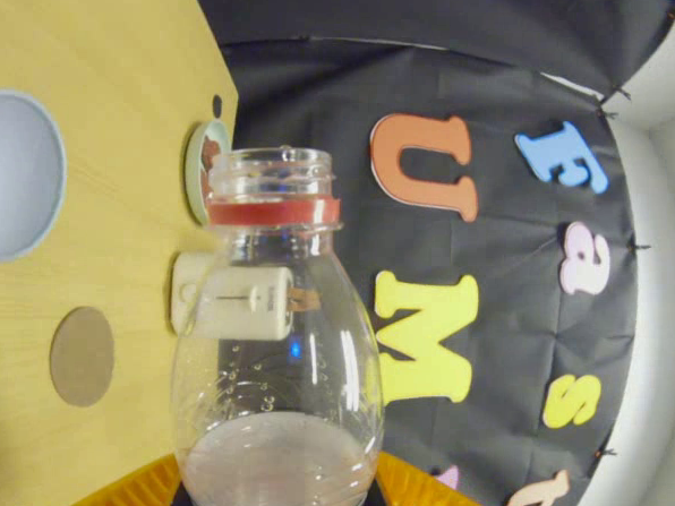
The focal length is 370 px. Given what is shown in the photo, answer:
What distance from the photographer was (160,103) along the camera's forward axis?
50.1 centimetres

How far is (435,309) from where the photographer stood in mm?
891

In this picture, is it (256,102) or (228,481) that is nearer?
(228,481)

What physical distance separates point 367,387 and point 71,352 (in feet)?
1.112

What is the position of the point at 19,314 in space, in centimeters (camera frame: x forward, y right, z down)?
(22.4, -26.5, 4.8)

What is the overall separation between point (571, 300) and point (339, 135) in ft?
2.866

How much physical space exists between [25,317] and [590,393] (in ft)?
4.731

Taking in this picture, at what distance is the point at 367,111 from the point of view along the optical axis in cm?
94.7

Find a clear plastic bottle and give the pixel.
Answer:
(276, 360)

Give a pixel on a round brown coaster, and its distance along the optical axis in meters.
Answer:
(83, 357), 0.302 meters

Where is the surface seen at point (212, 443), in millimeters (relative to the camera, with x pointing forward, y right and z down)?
(80, -31, 56)

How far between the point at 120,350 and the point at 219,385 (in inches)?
15.09

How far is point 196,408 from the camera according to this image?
0.083 metres

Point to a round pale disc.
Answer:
(204,170)

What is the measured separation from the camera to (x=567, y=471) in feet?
2.975

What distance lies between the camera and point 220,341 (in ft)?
0.277

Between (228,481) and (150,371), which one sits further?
(150,371)

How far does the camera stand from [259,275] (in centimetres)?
8.7

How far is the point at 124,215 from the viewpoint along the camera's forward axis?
1.344ft

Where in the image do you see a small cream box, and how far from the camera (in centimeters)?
(236, 301), 8.6 centimeters

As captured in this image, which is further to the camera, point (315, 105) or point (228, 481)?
point (315, 105)
